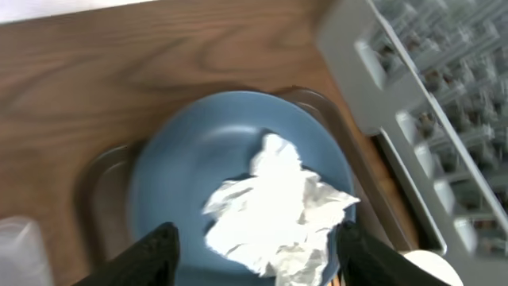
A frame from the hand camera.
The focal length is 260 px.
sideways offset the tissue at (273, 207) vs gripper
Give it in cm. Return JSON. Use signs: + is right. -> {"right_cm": 1.7}
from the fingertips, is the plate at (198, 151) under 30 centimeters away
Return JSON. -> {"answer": true}
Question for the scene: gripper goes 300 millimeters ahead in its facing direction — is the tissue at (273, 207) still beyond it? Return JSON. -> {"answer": false}
